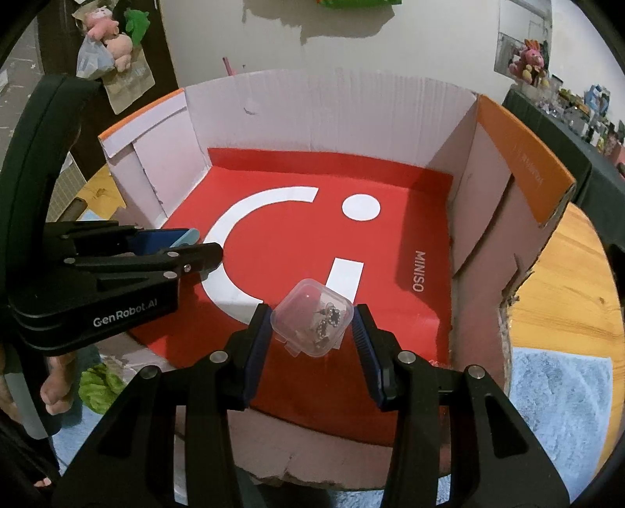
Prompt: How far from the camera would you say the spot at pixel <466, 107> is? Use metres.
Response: About 0.125 meters

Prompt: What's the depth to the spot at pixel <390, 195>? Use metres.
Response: About 0.195 meters

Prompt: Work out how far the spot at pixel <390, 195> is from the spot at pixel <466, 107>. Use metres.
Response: About 0.101 meters

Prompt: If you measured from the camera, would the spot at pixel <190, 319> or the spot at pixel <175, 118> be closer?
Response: The spot at pixel <190, 319>

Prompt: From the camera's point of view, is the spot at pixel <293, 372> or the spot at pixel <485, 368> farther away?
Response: The spot at pixel <293, 372>

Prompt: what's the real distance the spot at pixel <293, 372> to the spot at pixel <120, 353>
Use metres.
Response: About 0.114 meters

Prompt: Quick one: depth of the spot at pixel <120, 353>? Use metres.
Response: About 0.108 meters

